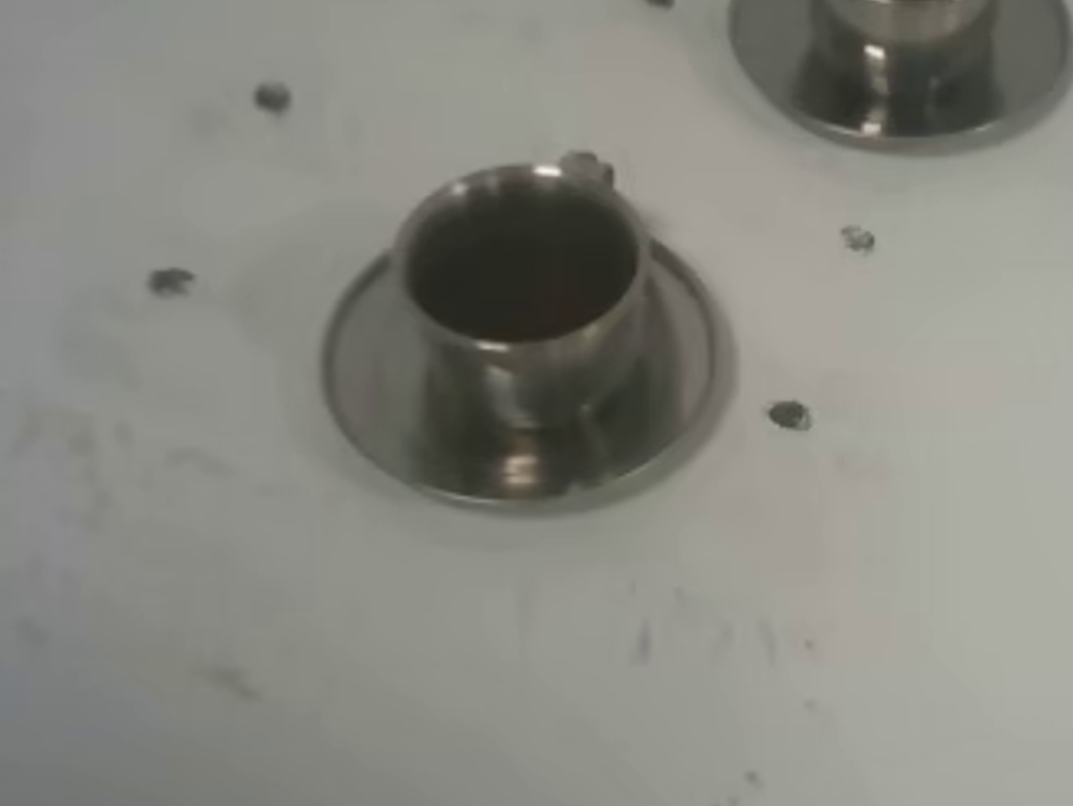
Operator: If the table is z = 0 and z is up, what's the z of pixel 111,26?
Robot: 0.000 m
